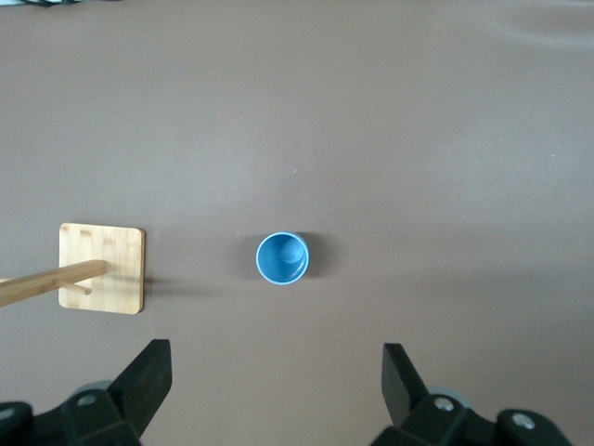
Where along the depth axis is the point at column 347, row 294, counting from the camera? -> About 64.1 centimetres from the camera.
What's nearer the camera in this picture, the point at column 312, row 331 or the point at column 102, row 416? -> the point at column 102, row 416
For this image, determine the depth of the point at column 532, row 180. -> Roughly 60.1 centimetres.
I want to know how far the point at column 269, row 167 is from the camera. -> It's about 63.7 centimetres away.
